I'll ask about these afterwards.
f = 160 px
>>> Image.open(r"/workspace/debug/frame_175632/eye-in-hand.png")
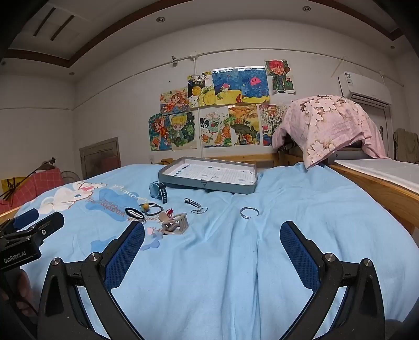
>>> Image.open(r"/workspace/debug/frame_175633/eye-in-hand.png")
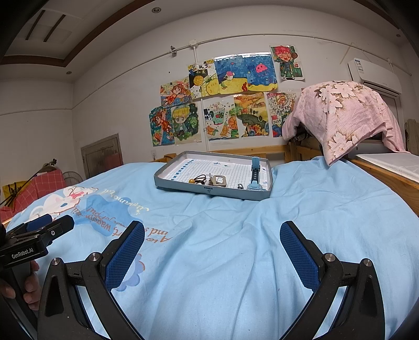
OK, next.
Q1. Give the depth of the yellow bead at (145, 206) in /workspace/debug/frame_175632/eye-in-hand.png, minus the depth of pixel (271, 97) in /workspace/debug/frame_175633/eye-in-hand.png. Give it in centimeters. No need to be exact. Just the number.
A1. -70

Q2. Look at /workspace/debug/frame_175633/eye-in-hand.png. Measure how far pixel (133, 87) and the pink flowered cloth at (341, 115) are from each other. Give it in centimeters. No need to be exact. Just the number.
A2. 179

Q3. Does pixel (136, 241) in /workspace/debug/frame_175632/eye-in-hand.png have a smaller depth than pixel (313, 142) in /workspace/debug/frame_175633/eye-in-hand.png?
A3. Yes

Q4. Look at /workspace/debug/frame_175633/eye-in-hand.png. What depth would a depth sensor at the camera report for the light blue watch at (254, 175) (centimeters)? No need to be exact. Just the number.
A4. 42

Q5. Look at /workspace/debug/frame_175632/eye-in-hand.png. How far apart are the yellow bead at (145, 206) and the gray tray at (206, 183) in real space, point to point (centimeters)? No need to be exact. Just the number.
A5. 21

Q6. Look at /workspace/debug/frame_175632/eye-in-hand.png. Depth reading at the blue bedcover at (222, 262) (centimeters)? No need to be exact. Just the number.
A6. 18

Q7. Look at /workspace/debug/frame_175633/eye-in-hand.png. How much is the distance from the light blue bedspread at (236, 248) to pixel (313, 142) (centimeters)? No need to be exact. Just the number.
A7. 85

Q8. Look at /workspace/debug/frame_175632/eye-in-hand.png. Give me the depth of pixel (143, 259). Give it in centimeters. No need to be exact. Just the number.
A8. 19

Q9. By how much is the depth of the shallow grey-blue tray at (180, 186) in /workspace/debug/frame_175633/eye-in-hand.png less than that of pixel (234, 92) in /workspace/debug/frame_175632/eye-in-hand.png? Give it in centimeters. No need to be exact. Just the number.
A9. 84

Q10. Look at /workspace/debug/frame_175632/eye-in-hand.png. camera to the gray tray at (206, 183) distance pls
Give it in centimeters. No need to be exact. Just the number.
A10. 52

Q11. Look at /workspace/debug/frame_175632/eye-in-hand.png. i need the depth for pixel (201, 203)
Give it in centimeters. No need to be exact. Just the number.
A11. 47

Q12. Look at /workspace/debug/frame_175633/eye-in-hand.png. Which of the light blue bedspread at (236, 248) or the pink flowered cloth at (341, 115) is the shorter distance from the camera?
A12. light blue bedspread

